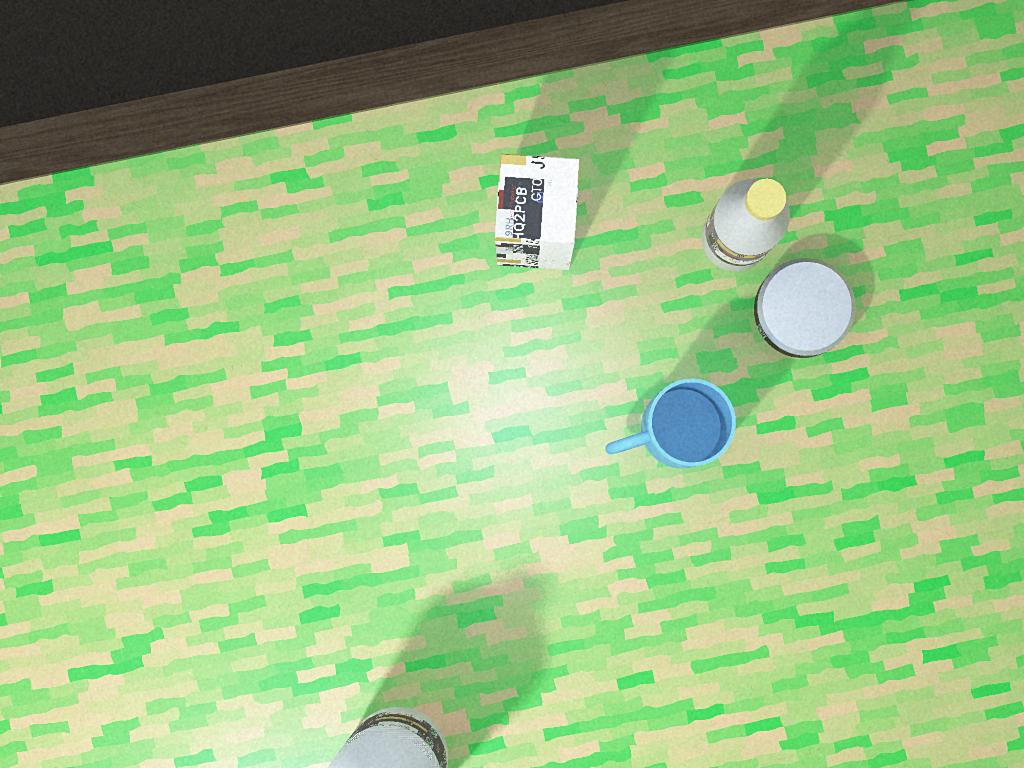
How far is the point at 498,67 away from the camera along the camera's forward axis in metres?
2.761

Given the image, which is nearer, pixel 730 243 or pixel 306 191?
pixel 730 243

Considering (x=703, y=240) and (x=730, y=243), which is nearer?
(x=730, y=243)

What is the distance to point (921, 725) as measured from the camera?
179.8 centimetres

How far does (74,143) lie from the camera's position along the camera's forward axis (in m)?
2.756

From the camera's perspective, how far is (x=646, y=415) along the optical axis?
5.732 ft

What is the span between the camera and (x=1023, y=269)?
1.822m

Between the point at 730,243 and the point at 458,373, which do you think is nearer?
the point at 730,243

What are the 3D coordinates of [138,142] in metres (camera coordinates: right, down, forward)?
(-0.497, -0.322, 2.756)

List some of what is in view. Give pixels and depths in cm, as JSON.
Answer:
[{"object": "box", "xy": [536, 211], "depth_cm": 164.0}, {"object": "bottle", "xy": [746, 224], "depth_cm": 164.8}]

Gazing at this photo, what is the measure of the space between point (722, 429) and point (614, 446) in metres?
0.113

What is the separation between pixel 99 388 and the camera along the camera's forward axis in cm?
181.9

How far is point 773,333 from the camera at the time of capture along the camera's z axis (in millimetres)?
1784

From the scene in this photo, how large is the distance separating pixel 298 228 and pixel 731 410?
419 millimetres

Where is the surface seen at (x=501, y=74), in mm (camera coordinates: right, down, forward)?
(-14, -413, 2760)

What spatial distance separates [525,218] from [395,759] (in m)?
0.433

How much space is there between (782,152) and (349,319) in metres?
0.410

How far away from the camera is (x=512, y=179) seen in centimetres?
164.1
